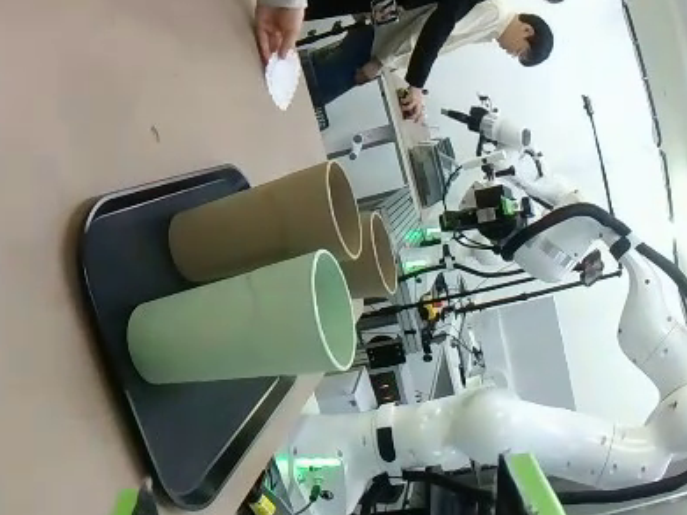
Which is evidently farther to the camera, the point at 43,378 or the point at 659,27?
the point at 659,27

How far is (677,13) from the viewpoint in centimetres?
376.2

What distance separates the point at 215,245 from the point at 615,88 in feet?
10.533

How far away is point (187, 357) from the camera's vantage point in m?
0.432

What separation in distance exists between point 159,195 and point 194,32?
282 millimetres

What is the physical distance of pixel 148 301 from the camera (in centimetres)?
48.7

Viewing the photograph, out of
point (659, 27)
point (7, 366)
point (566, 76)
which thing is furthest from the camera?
point (659, 27)

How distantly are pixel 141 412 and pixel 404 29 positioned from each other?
5.827 feet

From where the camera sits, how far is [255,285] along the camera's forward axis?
41.7cm

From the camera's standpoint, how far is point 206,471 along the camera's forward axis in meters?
0.523

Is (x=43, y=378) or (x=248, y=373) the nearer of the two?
(x=43, y=378)

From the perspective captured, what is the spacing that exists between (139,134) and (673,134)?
436.1 cm

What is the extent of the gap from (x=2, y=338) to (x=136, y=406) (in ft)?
0.425

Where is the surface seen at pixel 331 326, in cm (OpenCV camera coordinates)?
(-0.9, 5.0, 46.1)

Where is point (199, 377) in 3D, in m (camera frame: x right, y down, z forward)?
(-0.104, 0.087, 0.448)

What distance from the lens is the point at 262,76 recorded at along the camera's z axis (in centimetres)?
94.2

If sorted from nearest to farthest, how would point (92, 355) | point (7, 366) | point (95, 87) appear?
point (7, 366) → point (92, 355) → point (95, 87)

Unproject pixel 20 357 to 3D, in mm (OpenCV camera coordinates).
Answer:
(-193, 61, 346)

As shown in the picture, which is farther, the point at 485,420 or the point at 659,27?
the point at 659,27

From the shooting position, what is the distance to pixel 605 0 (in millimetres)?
3039

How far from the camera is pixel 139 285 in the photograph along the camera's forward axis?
0.482 metres

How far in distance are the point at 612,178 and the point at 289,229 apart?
3.207 meters

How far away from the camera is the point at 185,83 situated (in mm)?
671
